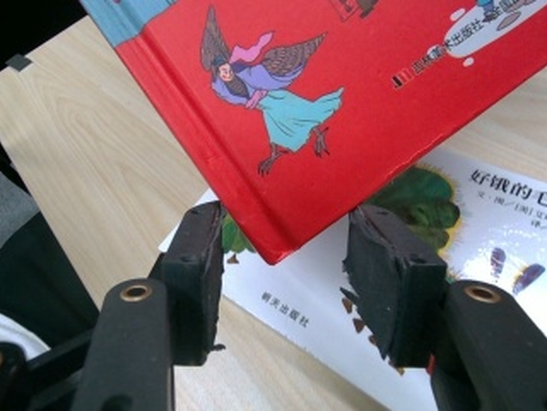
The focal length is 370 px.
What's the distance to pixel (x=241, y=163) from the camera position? Approximately 10.1 cm
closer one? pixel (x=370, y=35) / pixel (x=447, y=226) Pixel (x=370, y=35)
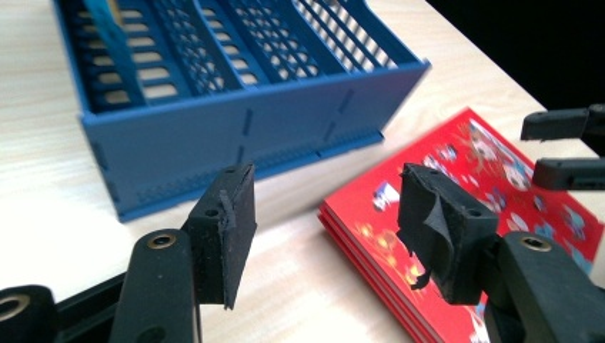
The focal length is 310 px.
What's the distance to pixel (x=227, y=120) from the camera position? Approximately 18.4 cm
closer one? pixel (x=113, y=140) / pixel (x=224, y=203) Pixel (x=224, y=203)
